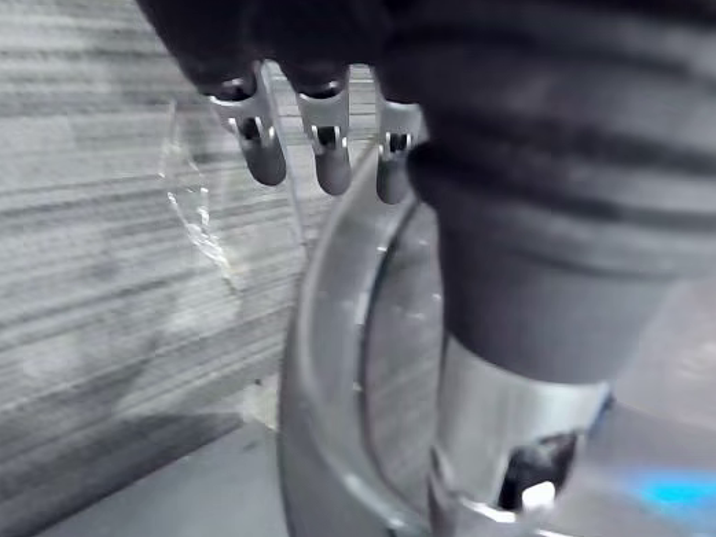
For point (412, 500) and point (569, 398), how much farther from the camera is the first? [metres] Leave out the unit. 0.159
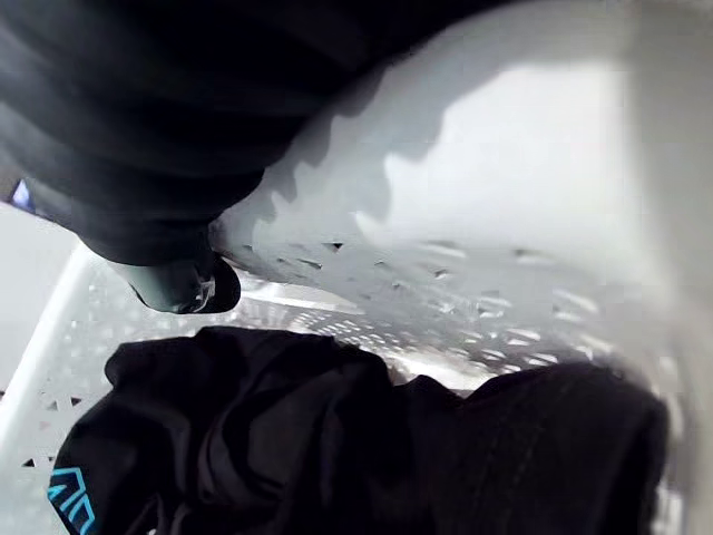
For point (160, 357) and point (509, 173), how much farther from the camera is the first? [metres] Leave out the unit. 0.127
